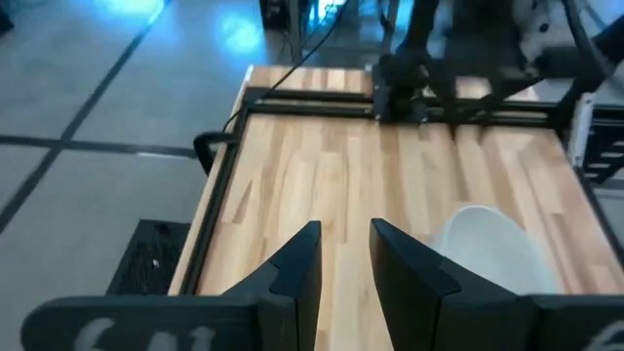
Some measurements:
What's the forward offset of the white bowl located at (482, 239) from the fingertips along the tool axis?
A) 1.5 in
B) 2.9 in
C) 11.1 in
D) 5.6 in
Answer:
C
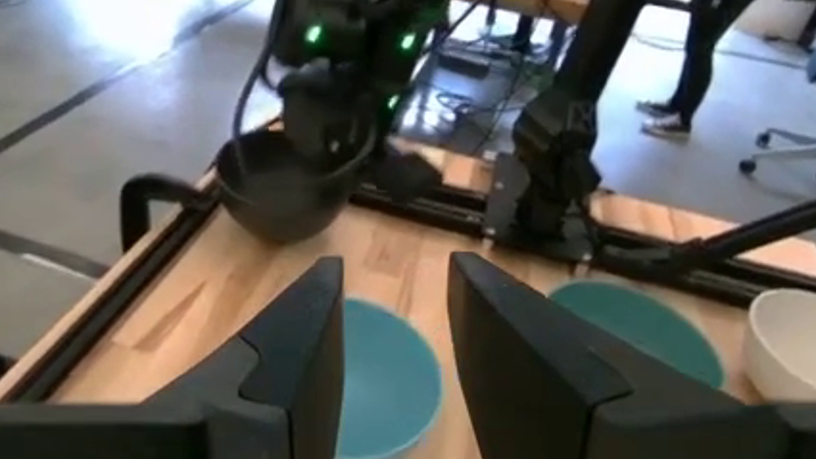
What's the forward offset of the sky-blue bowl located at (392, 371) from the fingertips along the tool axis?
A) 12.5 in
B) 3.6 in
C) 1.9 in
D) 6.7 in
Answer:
A
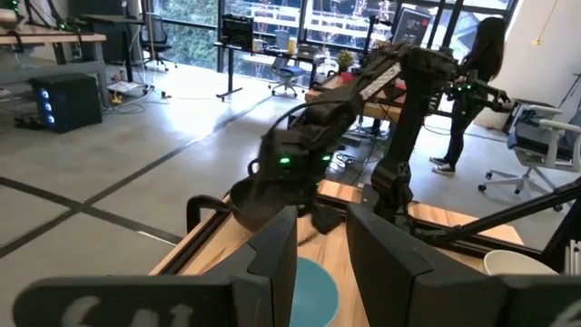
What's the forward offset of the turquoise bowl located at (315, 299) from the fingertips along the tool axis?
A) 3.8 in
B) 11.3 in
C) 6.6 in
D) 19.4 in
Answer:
B
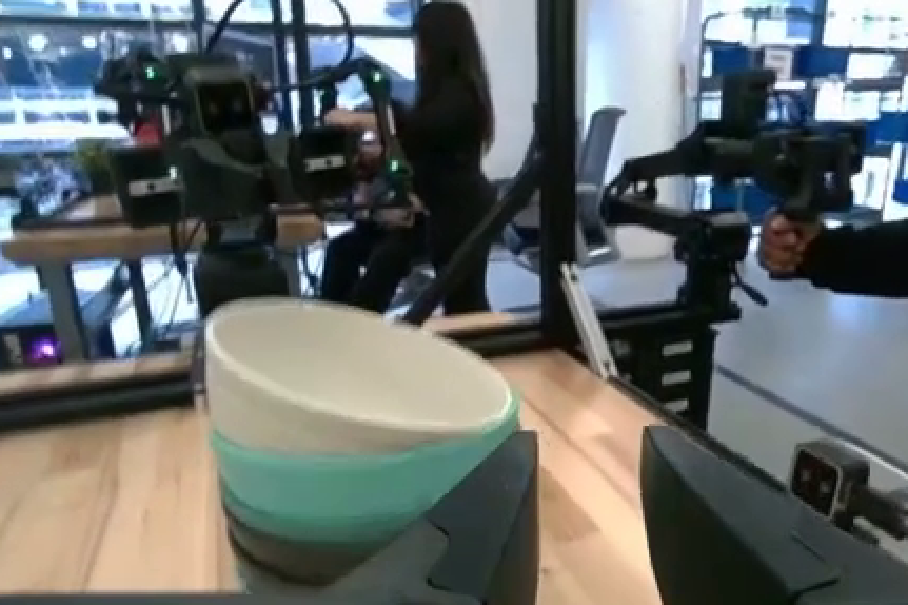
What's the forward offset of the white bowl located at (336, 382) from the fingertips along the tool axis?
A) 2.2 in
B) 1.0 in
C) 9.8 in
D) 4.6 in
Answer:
C
